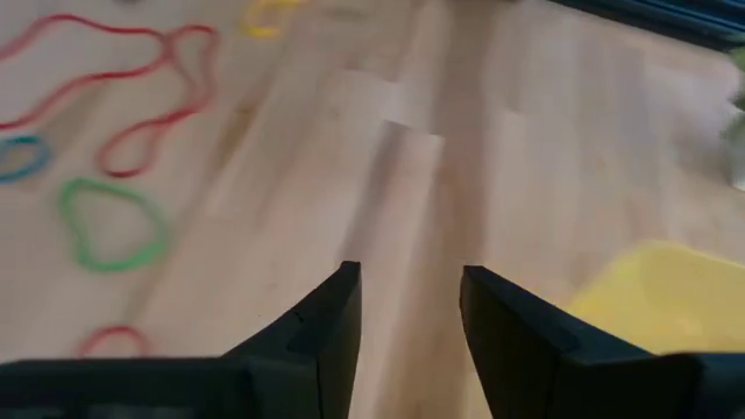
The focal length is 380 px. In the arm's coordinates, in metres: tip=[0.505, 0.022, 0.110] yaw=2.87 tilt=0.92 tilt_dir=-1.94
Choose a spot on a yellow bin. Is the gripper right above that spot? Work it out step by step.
Yellow bin: pixel (664, 300)
Spot straight below the gripper: (374, 351)
Offset right in the picture ≈ 0.164 m
Offset up in the picture ≈ 0.027 m
Picture right, in the arm's axes = (cos(yaw), sin(yaw)) = (cos(2.87), sin(2.87)) = (-0.963, 0.268)
Picture up, in the arm's axes = (-sin(yaw), cos(yaw)) = (-0.268, -0.963)
Move = offset right × picture right + offset up × picture up = 0.164 × (-0.963, 0.268) + 0.027 × (-0.268, -0.963) = (-0.165, 0.018) m
Target = tip + move = (0.505, 0.022) + (-0.165, 0.018) = (0.340, 0.040) m
Length of the move = √((-0.165)² + 0.018²) = 0.166 m
Lined up (within 0.02 m)? 0.166 ≥ 0.02, so no
